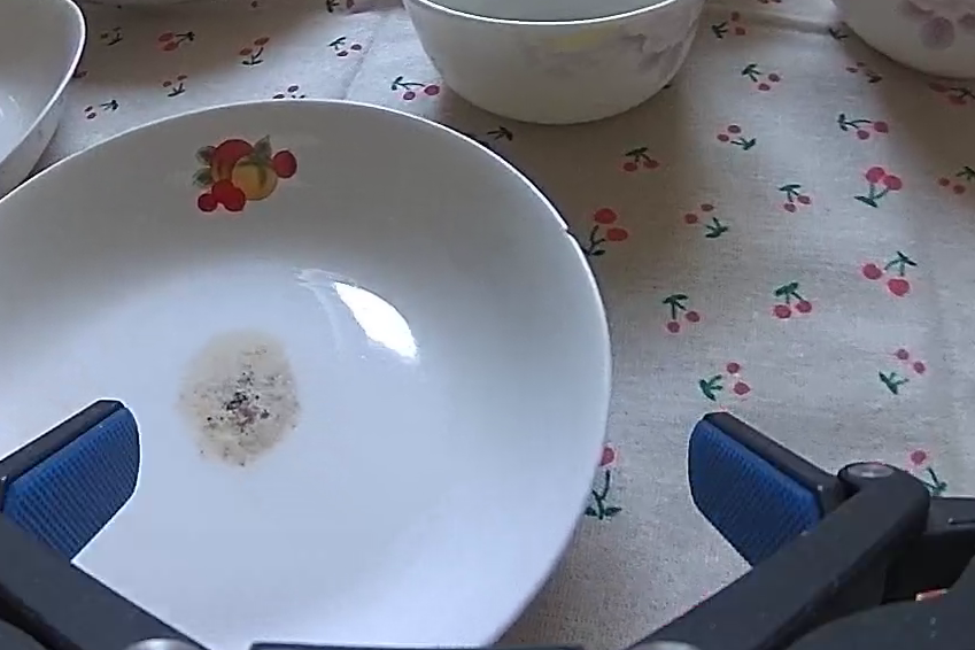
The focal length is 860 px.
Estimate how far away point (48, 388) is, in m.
0.21
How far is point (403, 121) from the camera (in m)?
0.23
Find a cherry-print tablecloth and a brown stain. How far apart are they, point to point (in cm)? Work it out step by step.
Cherry-print tablecloth: pixel (846, 233), depth ≈ 21.7 cm
Brown stain: pixel (273, 347), depth ≈ 21.0 cm
Difference in the image plane ≈ 15.8 cm
Depth difference = 21.7 - 21.0 = 0.7 cm
Straight-line distance = sqrt(difference in the image plane^2 + depth difference^2) = sqrt(15.8^2 + 0.7^2) = 15.8 cm
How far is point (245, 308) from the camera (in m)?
0.22
